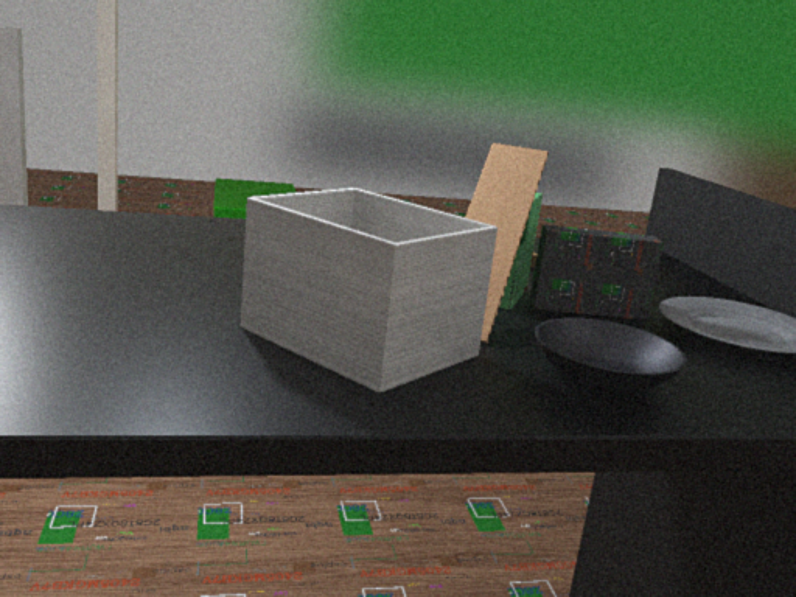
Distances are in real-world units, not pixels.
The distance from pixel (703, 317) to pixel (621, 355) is 207 mm.
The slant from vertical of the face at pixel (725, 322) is 88 degrees.
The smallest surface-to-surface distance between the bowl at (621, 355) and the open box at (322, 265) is 43 mm.
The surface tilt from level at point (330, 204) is 90 degrees.
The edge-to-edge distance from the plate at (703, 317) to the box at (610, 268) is 10 mm.
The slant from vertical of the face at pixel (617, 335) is 33 degrees.
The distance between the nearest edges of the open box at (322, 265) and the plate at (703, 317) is 230 mm.
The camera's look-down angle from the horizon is 18 degrees.
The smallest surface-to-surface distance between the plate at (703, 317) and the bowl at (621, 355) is 96 mm.
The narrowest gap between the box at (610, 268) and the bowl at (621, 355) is 111 mm.
